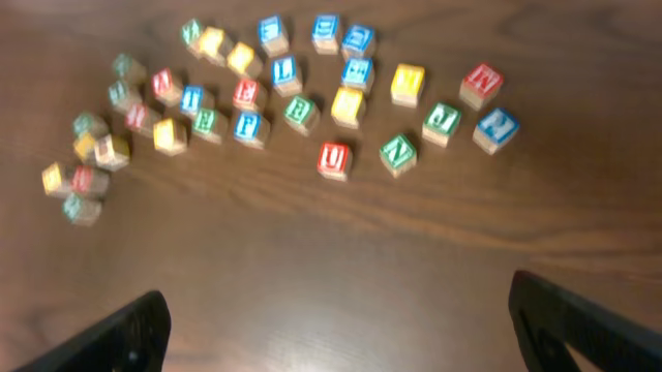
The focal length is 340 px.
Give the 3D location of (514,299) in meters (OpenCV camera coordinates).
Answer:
(0.052, 0.032, 0.093)

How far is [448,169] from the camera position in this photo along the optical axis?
36.7 centimetres

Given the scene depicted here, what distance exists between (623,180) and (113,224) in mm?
609

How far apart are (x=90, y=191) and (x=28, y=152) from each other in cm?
19.0

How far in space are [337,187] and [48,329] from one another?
0.448 meters

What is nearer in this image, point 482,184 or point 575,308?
point 575,308

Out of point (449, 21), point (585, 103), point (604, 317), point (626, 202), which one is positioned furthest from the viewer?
point (449, 21)

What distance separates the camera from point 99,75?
0.546 meters

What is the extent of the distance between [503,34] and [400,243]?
0.882 ft

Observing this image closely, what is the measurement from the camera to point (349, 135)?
0.406 metres

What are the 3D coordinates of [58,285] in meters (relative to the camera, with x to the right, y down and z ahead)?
(-0.381, 0.144, 0.470)

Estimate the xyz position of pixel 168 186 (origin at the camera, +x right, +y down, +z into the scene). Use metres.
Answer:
(-0.219, 0.003, 0.460)

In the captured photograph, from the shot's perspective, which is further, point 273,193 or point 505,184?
point 273,193

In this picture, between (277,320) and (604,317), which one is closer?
(604,317)

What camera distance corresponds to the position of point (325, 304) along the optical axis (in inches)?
14.51

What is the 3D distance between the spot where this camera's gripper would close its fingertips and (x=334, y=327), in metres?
0.291

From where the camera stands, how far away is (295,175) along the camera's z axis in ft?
1.354

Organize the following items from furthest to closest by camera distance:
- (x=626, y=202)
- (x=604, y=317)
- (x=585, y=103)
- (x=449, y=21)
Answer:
(x=449, y=21) → (x=585, y=103) → (x=626, y=202) → (x=604, y=317)

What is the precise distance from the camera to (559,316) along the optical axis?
7.4 cm

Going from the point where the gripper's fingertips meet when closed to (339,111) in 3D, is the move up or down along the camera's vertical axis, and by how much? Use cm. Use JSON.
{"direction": "up", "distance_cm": 11.9}

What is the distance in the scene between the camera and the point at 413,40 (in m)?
0.413

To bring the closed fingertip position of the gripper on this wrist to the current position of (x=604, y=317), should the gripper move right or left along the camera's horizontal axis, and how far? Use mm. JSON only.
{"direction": "right", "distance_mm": 55}

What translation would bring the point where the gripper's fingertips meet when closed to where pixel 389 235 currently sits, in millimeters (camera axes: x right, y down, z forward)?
(68, 21, 272)

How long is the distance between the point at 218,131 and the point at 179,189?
96 mm

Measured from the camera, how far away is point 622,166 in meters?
0.324

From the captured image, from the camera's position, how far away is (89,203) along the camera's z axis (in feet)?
1.525

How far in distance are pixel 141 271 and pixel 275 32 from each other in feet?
1.179
